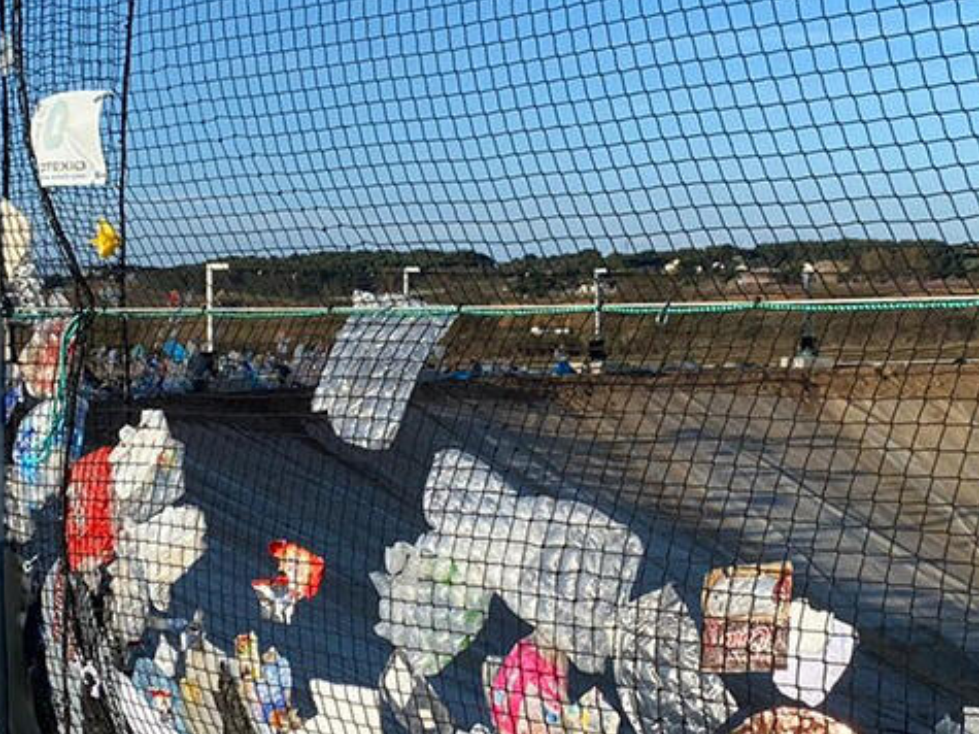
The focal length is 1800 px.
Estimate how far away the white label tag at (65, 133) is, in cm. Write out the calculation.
Endpoints: (72, 89), (72, 188)
Real size ≈ 25.5 cm
Size in pixels = 188 − 89 = 99 px
Distance = focal length × real size / size in pixels = 1800 × 25.5 / 99 = 463.6 cm
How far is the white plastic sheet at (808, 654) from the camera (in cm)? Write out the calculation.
Endpoints: (828, 611), (795, 702)
Real size ≈ 16.5 cm
Size in pixels = √((828 − 795)² + (702 − 611)²) = 97 px
Distance = focal length × real size / size in pixels = 1800 × 16.5 / 97 = 306.2 cm
